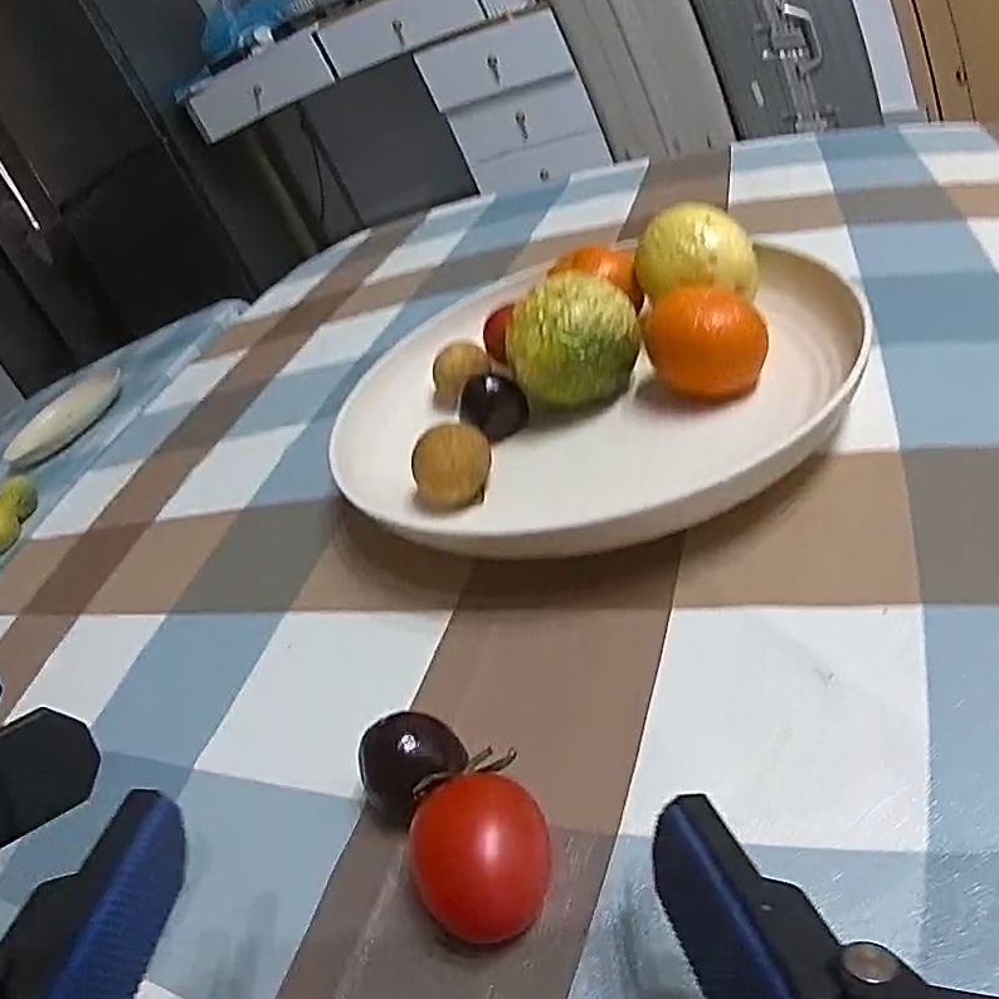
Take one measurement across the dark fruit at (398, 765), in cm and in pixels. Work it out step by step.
Real size ≈ 2.4 cm
Edges: (368, 793), (445, 723)
Size in the image = √((445 − 368)² + (793 − 723)²) = 104 px
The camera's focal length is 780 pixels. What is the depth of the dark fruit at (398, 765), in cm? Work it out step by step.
Distance from the camera = focal length × real size / size in the image = 780 × 2.4 / 104 = 18.0 cm
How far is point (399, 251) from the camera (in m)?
0.557
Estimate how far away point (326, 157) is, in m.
2.122
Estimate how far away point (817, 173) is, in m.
0.376
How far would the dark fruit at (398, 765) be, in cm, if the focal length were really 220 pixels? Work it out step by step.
Distance from the camera = focal length × real size / size in the image = 220 × 2.4 / 104 = 5.1 cm
